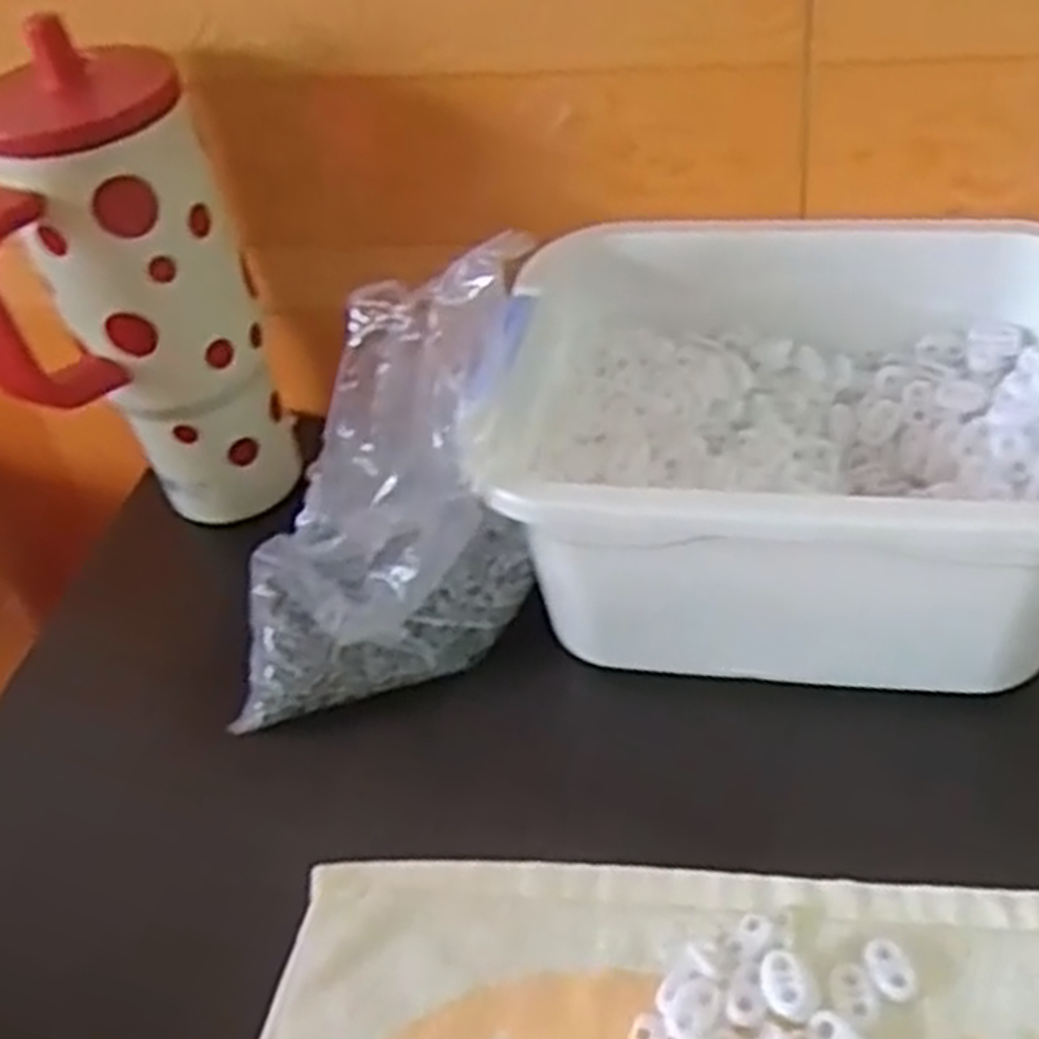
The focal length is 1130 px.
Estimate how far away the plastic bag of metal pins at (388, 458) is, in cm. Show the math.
Endpoints: (529, 237), (234, 733)
Real size ~ 24.2 cm
Size in the image = sqrt((529 - 234)**2 + (733 - 237)**2) = 577 px
Distance = focal length * real size / size in the image = 1130 * 24.2 / 577 = 47.4 cm
